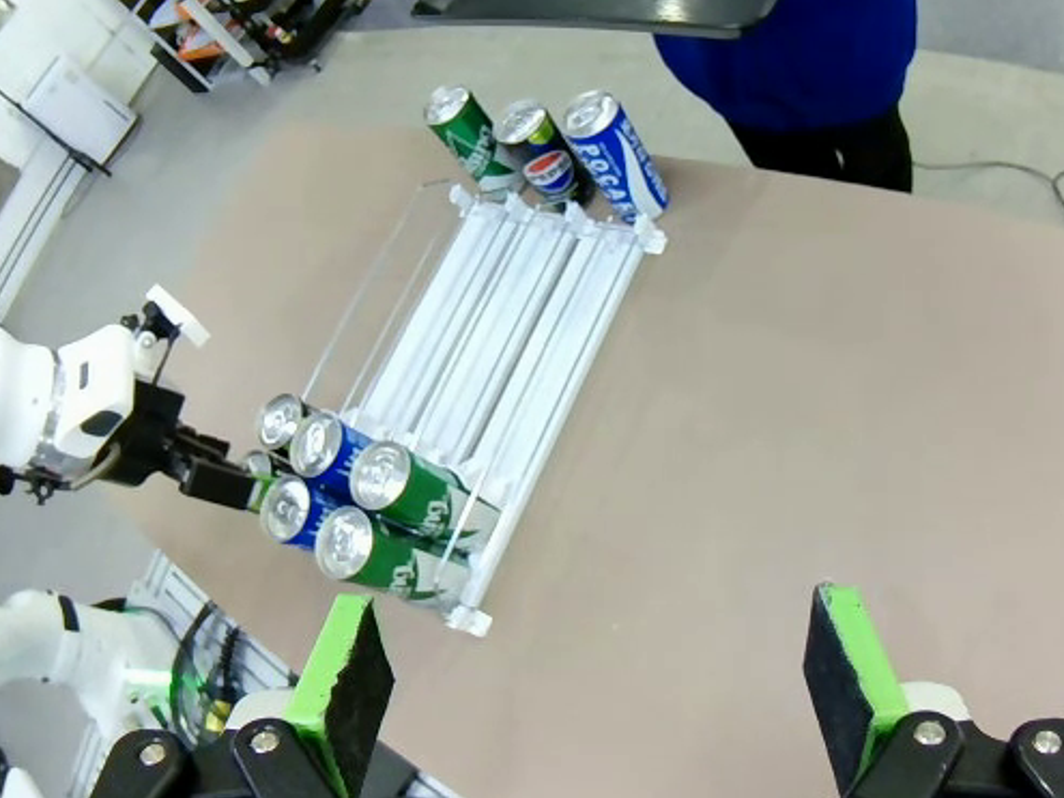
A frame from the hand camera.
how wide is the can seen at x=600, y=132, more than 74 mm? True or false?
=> False.
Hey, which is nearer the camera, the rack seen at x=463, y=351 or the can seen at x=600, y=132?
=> can
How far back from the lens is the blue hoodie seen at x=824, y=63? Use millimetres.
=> 832
